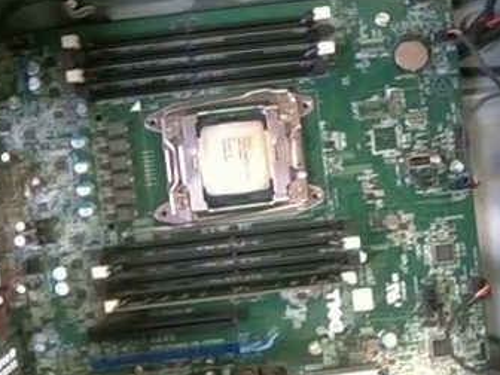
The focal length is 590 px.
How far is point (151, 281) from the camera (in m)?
0.355
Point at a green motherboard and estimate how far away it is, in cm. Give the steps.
Position in the image: (240, 182)
Endpoints: (2, 249), (473, 214)
Apparent size = √((473 - 2)² + (249 - 214)²) = 472 px
Real size ≈ 28.8 cm
Distance = focal length × real size / apparent size = 590 × 28.8 / 472 = 36.0 cm
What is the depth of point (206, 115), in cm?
35.2
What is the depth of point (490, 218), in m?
0.367
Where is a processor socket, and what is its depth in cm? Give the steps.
Position in the image: (234, 152)
Endpoints: (167, 164), (302, 149)
Apparent size = √((302 - 167)² + (164 - 149)²) = 136 px
Real size ≈ 8.1 cm
Distance = focal length × real size / apparent size = 590 × 8.1 / 136 = 35.1 cm
